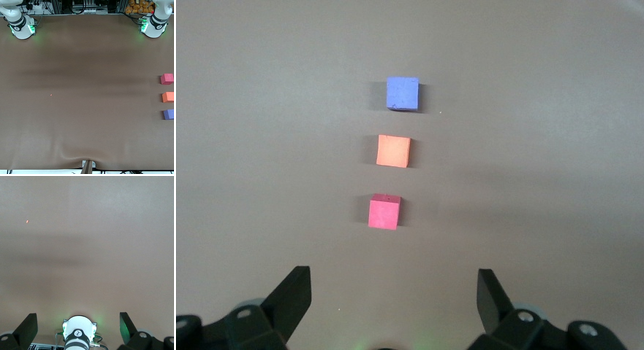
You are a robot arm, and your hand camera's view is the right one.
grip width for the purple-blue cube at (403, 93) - 0.063 m
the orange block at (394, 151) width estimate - 0.062 m
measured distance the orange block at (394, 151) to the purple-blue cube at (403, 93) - 0.115 m
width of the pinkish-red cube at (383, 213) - 0.063 m
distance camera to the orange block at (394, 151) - 0.578 m
